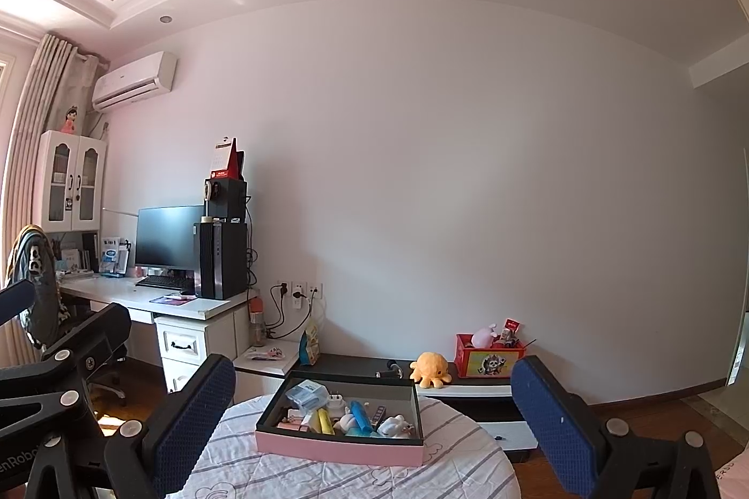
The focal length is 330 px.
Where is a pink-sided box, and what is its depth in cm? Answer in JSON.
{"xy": [334, 450], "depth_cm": 47.6}
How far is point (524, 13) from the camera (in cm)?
148.9
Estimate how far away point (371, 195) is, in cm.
168.7
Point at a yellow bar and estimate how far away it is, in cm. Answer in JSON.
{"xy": [325, 422], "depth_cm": 54.5}
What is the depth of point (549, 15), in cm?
146.6
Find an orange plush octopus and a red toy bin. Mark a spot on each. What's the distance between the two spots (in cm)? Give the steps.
Orange plush octopus: at (429, 368), depth ≈ 142.4 cm
Red toy bin: at (487, 359), depth ≈ 147.9 cm
Gap in the image plane ≈ 29.7 cm
Depth gap = 147.9 - 142.4 = 5.5 cm
Distance = √(gap in the image plane² + depth gap²) = √(29.7² + 5.5²) = 30.2 cm
